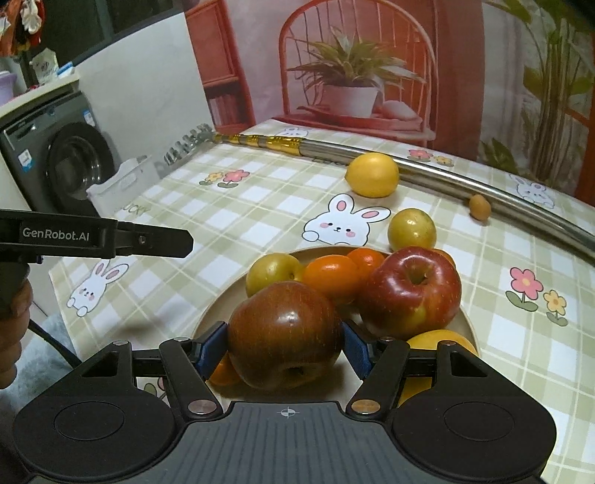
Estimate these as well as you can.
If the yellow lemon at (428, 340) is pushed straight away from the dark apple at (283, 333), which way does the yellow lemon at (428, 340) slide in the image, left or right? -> right
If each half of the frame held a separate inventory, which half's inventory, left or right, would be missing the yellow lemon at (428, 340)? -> left
